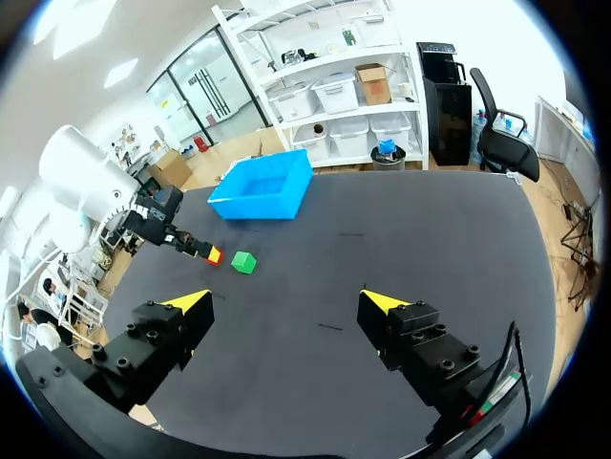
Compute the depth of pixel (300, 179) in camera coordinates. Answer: Relative to the camera, pixel (300, 179) sits at a depth of 0.433 m.
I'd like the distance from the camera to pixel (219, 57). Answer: In camera coordinates, pixel (219, 57) has a depth of 2.451 m.
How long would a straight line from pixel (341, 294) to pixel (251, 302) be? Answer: Measured in 3D, the distance from pixel (341, 294) to pixel (251, 302) is 0.151 m.
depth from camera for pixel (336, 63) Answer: Pixel (336, 63) is at a depth of 1.277 m.
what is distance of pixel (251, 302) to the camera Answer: Pixel (251, 302) is at a depth of 0.320 m.
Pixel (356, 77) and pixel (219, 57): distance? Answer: The straight-line distance between pixel (356, 77) and pixel (219, 57) is 2.932 m.
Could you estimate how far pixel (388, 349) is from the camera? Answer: The camera sees pixel (388, 349) at a depth of 0.068 m.
